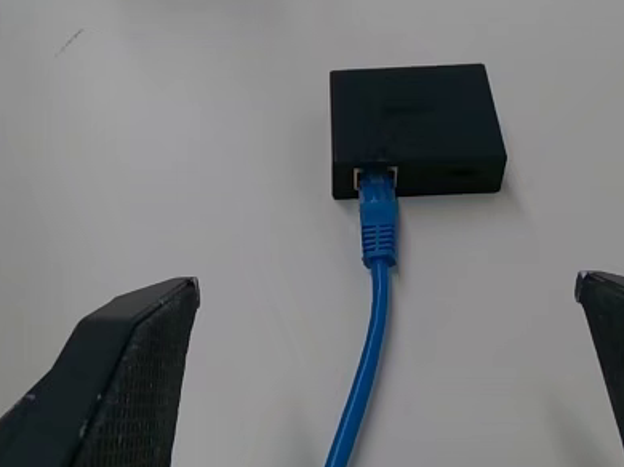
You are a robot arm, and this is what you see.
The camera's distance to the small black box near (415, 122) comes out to 197 millimeters.
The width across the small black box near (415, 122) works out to 51 millimeters.
